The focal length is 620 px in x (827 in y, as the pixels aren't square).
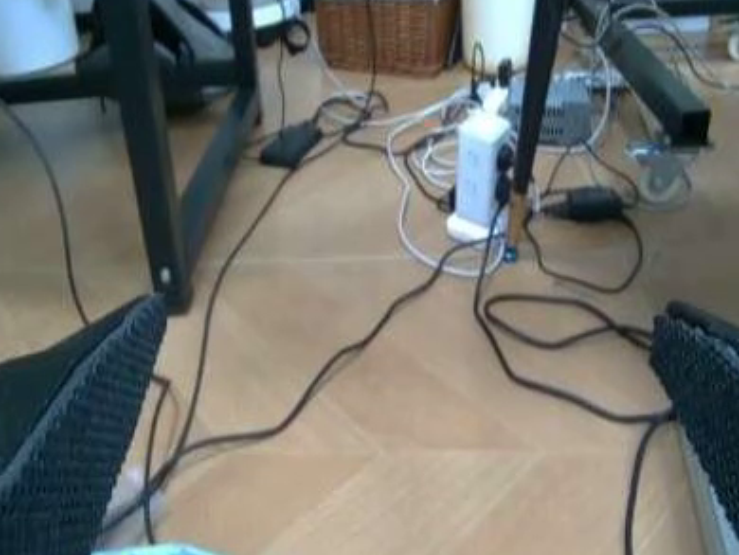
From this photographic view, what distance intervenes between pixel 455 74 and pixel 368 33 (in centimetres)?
26.6

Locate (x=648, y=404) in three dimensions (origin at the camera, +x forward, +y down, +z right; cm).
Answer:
(78.4, 12.2, 35.7)

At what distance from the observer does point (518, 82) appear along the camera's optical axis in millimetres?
1462

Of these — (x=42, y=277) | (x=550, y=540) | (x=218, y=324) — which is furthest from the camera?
(x=42, y=277)

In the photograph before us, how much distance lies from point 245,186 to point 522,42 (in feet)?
2.78

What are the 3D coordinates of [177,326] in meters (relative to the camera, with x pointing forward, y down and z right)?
(0.974, 0.060, -0.306)

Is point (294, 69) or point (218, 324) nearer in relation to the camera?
point (218, 324)

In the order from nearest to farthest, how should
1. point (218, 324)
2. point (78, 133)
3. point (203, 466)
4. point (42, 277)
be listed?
point (203, 466) → point (218, 324) → point (42, 277) → point (78, 133)

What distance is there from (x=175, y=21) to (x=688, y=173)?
1.22m

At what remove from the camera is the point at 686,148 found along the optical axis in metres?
1.09

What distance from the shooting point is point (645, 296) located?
95.7cm

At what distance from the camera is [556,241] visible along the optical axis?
1.09 meters

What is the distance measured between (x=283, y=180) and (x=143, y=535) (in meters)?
0.77

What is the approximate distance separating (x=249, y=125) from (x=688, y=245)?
96.7cm

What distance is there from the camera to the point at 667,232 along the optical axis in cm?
109.3

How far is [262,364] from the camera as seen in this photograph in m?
0.89

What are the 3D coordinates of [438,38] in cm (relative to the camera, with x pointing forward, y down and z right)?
(175.9, -50.2, 19.6)

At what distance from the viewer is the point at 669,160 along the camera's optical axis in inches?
44.25

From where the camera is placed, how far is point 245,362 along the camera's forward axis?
35.44 inches

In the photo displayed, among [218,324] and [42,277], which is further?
[42,277]

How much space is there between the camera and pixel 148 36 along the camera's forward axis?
34.76 inches

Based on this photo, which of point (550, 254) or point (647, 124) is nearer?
point (550, 254)

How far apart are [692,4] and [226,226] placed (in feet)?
4.34
